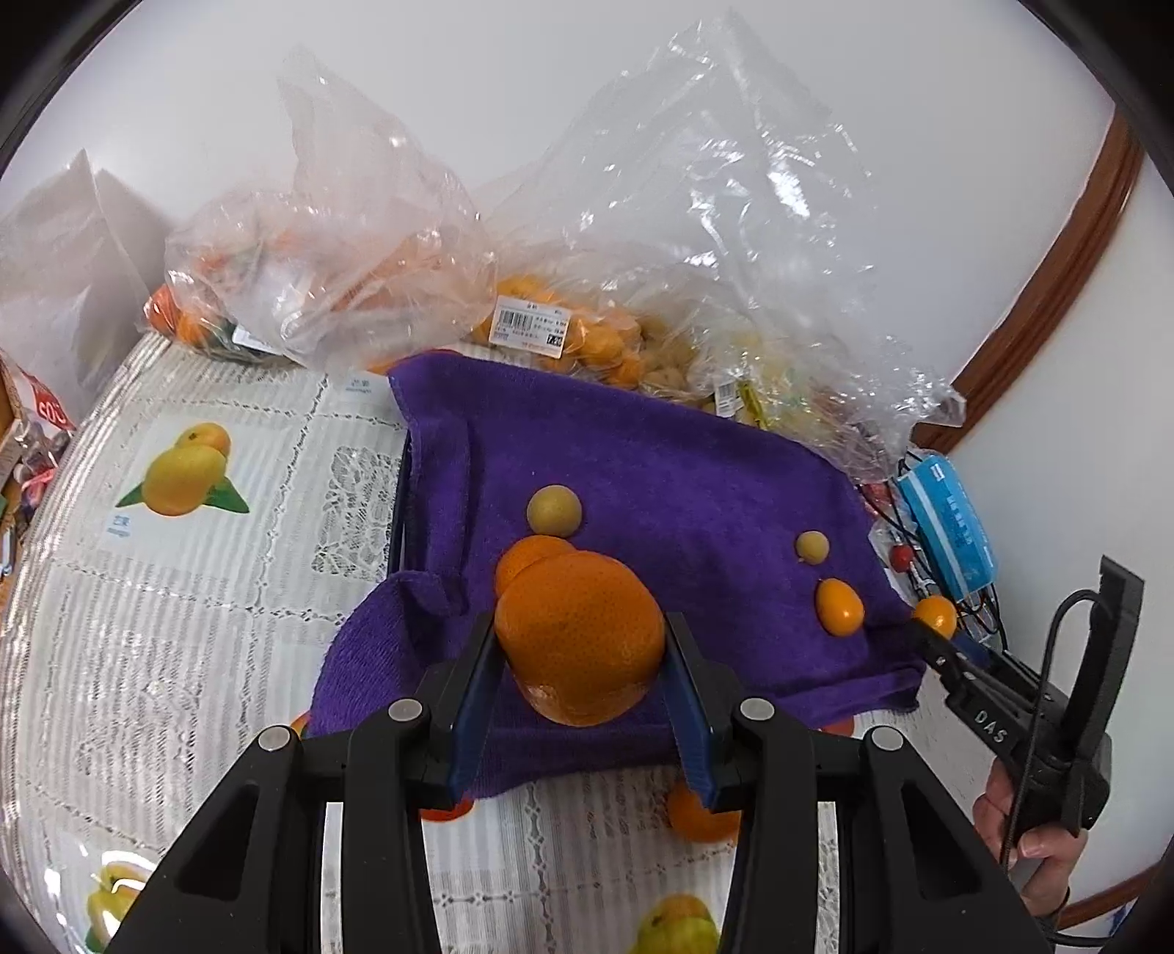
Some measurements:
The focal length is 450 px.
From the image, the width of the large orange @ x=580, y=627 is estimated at 38 millimeters.
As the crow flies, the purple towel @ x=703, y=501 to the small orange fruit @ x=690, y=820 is 203 millimeters.
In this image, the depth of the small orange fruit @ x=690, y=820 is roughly 149 millimeters.
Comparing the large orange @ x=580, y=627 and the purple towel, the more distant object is the purple towel.
